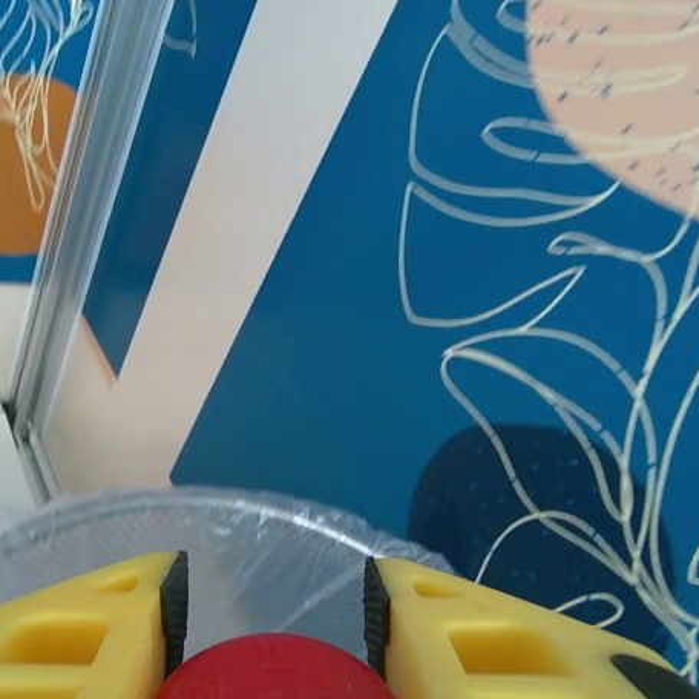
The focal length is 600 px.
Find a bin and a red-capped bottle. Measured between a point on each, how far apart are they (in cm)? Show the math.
Bin: at (71, 537), depth ≈ 20.8 cm
Red-capped bottle: at (273, 690), depth ≈ 6.7 cm
Difference across the image ≈ 7.2 cm
Depth difference = 20.8 - 6.7 = 14.1 cm
Straight-line distance = √(difference across the image² + depth difference²) = √(7.2² + 14.1²) = 15.8 cm
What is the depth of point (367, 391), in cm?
29.9
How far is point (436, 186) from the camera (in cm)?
26.5
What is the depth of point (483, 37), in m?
0.246
